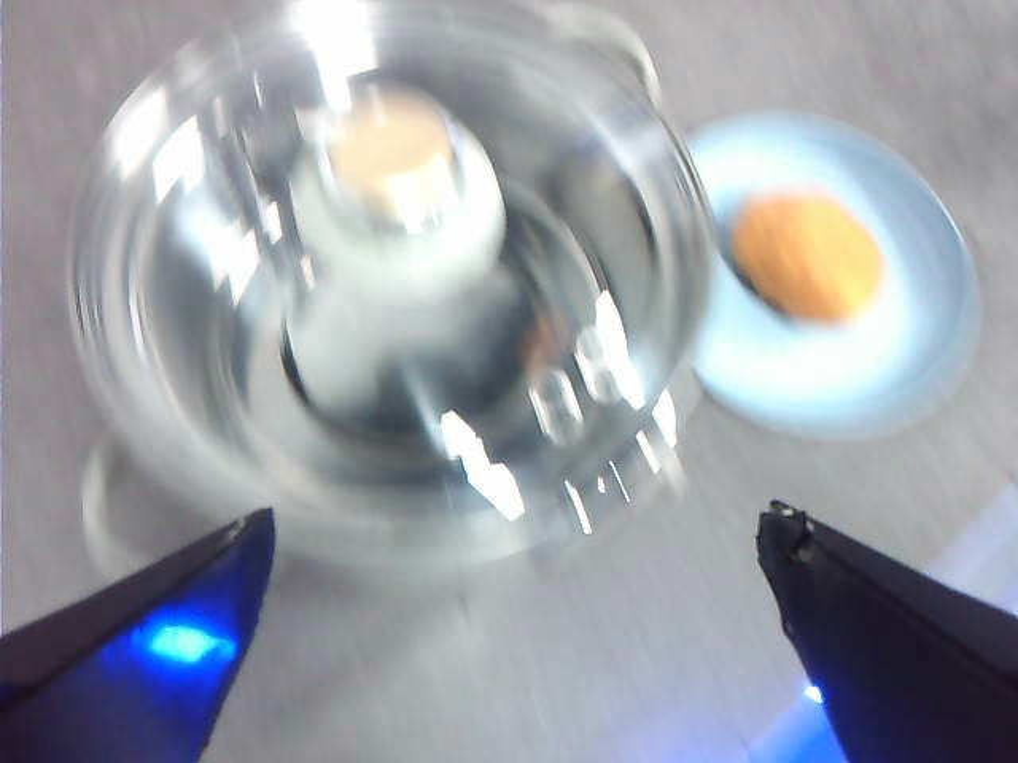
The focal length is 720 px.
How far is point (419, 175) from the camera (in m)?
0.230
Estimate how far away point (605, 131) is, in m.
0.322
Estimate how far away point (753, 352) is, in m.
0.422
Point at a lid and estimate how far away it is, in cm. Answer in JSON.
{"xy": [400, 271], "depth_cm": 25.5}
